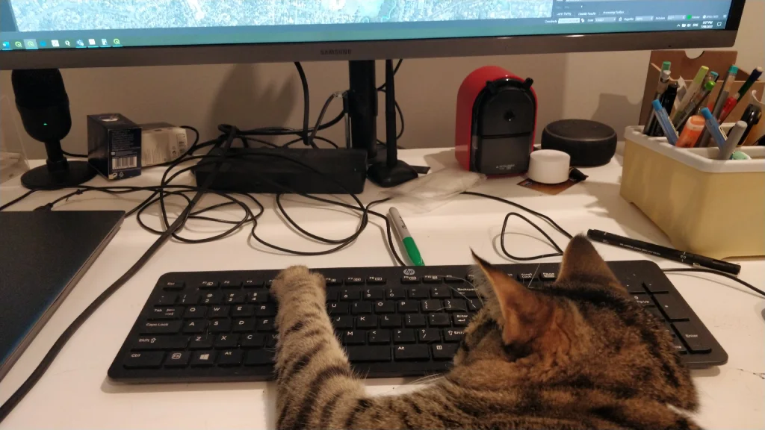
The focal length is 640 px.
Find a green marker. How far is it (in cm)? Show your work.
Pixel: (406, 237)
Edge pixels: (390, 208), (420, 265)
Size in pixels = sqrt((420 - 390)^2 + (265 - 208)^2) = 64 px
Actual size ≈ 5.9 cm
Distance = focal length * actual size / size in pixels = 640 * 5.9 / 64 = 59.0 cm
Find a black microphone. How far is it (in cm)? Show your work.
Pixel: (48, 127)
Edge pixels: (33, 70), (61, 185)
Size in pixels = sqrt((61 - 33)^2 + (185 - 70)^2) = 118 px
Actual size ≈ 13.1 cm
Distance = focal length * actual size / size in pixels = 640 * 13.1 / 118 = 71.1 cm
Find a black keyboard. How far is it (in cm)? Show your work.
Pixel: (361, 320)
Edge pixels: (127, 339), (687, 307)
Size in pixels = sqrt((687 - 127)^2 + (339 - 307)^2) = 561 px
Actual size ≈ 41.7 cm
Distance = focal length * actual size / size in pixels = 640 * 41.7 / 561 = 47.6 cm
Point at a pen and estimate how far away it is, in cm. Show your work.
Pixel: (663, 251)
Edge pixels: (586, 234), (739, 270)
Size in pixels = sqrt((739 - 586)^2 + (270 - 234)^2) = 157 px
Actual size ≈ 13.7 cm
Distance = focal length * actual size / size in pixels = 640 * 13.7 / 157 = 55.8 cm
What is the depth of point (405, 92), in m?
0.85
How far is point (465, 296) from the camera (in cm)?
49.9
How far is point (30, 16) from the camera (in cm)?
60.3
